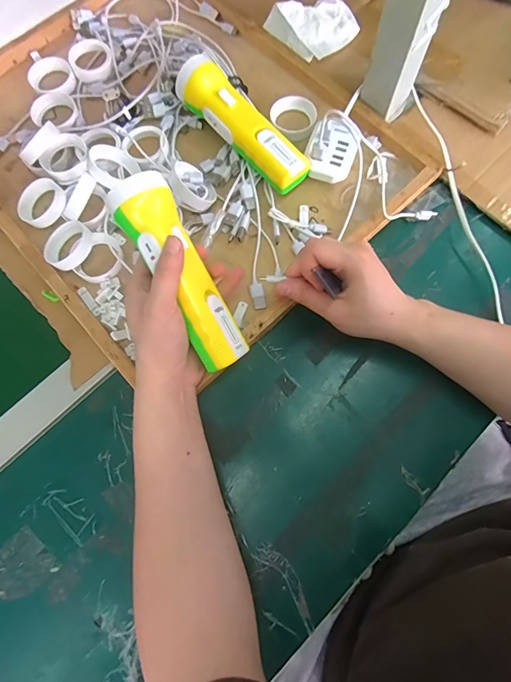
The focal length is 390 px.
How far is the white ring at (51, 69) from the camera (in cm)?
48.2
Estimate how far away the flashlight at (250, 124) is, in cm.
41.8
